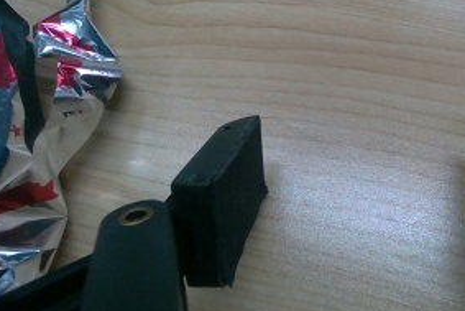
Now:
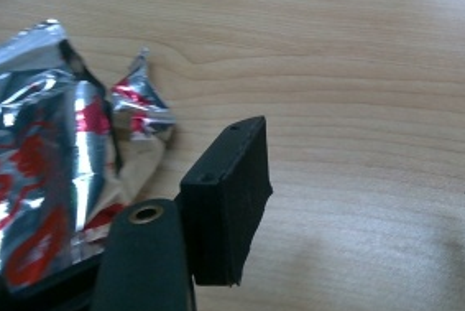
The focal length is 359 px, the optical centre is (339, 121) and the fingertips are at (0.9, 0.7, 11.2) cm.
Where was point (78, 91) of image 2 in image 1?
out of view
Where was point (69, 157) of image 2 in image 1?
out of view
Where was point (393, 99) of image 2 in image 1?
[400, 68]
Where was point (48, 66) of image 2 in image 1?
out of view
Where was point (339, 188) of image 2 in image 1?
[329, 175]
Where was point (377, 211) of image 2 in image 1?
[374, 207]
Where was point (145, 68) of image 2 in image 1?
[86, 3]
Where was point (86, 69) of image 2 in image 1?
out of view
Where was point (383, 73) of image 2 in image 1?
[389, 34]
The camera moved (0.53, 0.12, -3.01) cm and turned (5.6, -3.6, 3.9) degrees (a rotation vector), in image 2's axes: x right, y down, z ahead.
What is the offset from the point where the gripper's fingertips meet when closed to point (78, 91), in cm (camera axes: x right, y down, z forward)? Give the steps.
In image 1: out of view, so can't triangulate
Estimated depth ≈ 12.9 cm
Right of the camera = (x − centre x) × depth ÷ focal length = (78 − 339) × 12.9 ÷ 359 = -9.4 cm
Down from the camera = (y − centre y) × depth ÷ focal length = (91 − 121) × 12.9 ÷ 359 = -1.1 cm
Offset = (right, down, depth) − fingertips = (-9.4, -1.1, 12.9) − (0.9, 0.7, 11.2) = (-10.3, -1.8, 1.7) cm
Would the fingertips close on that exact spot? no
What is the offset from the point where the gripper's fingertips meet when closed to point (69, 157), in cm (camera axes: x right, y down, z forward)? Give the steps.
In image 1: out of view, so can't triangulate
Estimated depth ≈ 11.9 cm
Right of the camera ≈ -9.1 cm
Down from the camera ≈ 1.2 cm
Offset = (right, down, depth) − fingertips = (-9.1, 1.2, 11.9) − (0.9, 0.7, 11.2) = (-10.0, 0.5, 0.7) cm
Would the fingertips close on that exact spot? no
